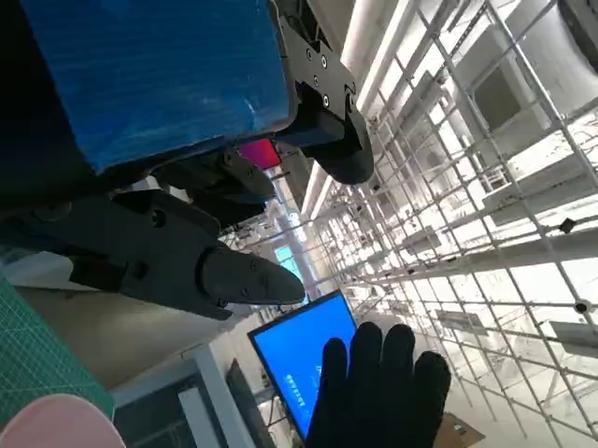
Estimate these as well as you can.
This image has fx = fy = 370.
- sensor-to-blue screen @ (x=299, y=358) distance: 42.4 inches
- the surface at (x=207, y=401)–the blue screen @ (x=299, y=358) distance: 11.0 inches
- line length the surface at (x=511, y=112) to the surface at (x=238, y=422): 113.4 inches
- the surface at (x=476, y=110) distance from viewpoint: 119.2 inches
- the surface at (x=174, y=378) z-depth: 37.5 inches
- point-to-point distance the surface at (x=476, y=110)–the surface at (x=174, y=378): 120.9 inches
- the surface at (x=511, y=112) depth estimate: 108.4 inches
